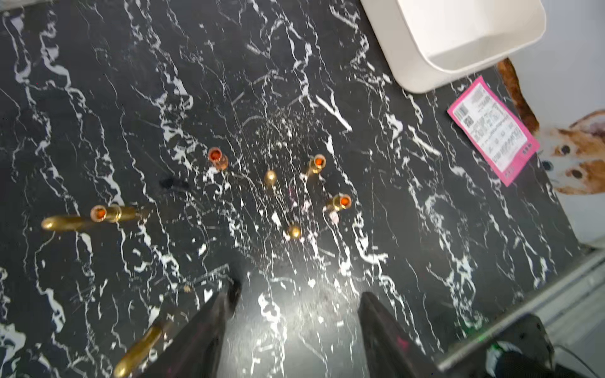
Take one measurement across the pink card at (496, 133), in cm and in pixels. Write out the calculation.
Physical size: about 17.2 cm
Edge pixels: (463, 93), (523, 166)
Size in pixels = sqrt((523 - 463)^2 + (166 - 93)^2) = 94 px
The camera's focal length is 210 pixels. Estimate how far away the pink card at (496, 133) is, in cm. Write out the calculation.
Depth = focal length * physical size / size in pixels = 210 * 17.2 / 94 = 38.4 cm
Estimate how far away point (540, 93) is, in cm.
41.1
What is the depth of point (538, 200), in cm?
39.4
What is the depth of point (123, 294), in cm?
28.3
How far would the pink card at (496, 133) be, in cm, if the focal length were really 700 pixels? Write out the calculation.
Depth = focal length * physical size / size in pixels = 700 * 17.2 / 94 = 128.1 cm
